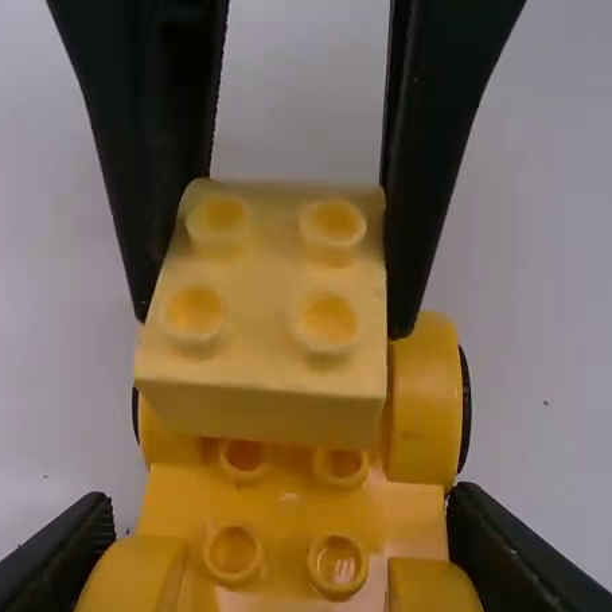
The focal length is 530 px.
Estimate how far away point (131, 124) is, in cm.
6.7
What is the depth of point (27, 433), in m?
0.121
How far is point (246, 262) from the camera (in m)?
0.075
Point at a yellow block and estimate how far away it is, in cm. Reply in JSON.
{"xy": [261, 346], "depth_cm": 6.8}
